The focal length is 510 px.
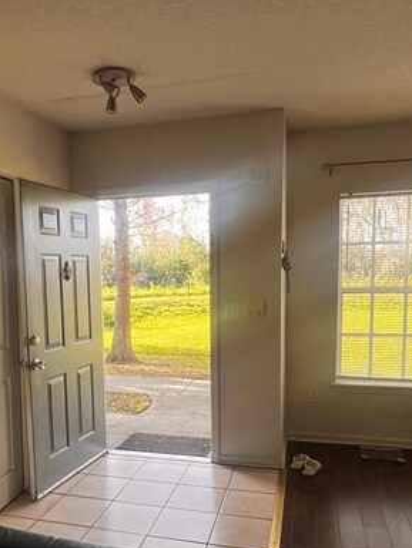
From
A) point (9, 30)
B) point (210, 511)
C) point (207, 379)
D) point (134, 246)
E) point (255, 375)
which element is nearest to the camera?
point (9, 30)

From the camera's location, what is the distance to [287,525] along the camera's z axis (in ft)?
8.85

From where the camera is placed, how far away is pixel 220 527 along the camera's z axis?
8.69 feet

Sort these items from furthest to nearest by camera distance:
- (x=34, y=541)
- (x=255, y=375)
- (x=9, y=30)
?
(x=255, y=375) > (x=9, y=30) > (x=34, y=541)

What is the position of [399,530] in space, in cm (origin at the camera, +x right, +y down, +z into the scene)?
(102, 138, 267)

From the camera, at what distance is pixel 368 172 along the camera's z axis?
13.2 feet

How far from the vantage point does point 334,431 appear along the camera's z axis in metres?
4.06

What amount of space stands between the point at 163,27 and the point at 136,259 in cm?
651

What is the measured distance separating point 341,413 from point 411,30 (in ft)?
8.83

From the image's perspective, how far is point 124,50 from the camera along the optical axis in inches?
98.3

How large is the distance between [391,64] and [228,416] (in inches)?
92.0

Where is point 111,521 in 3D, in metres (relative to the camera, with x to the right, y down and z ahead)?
(-0.53, 1.40, 2.67)

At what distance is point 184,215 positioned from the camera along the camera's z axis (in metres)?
8.74

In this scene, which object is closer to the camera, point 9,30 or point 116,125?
point 9,30

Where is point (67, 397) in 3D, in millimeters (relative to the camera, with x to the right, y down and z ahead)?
(-955, 861, 3331)

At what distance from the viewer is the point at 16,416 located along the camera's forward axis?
9.79ft

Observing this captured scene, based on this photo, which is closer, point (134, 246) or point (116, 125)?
point (116, 125)

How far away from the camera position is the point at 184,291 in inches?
363

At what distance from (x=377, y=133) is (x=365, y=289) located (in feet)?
3.79

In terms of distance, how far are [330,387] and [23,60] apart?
3.11 m

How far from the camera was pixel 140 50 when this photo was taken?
8.23 feet

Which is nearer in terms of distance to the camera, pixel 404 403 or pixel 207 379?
pixel 404 403

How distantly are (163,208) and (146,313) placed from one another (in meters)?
1.87
